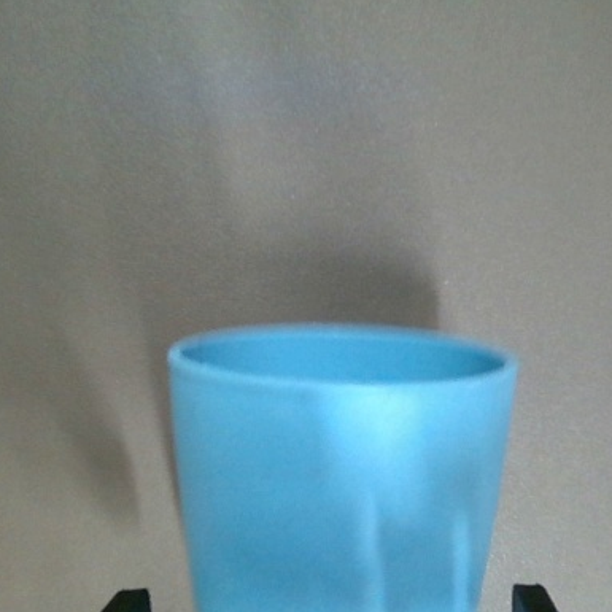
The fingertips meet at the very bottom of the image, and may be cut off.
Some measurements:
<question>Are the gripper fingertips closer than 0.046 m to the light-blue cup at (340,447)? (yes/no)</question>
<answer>No</answer>
